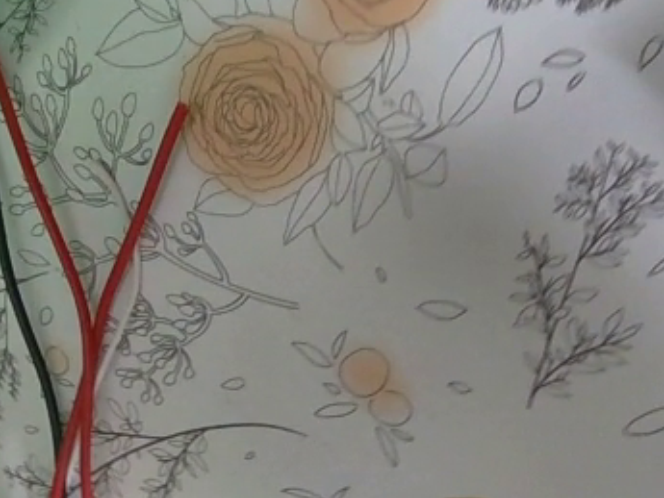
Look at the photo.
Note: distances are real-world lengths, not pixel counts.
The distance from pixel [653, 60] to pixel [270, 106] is 3 inches.
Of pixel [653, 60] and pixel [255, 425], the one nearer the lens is pixel [653, 60].
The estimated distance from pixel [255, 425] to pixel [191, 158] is 3 inches.
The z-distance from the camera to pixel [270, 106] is 7 inches.
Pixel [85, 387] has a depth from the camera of 8 inches.
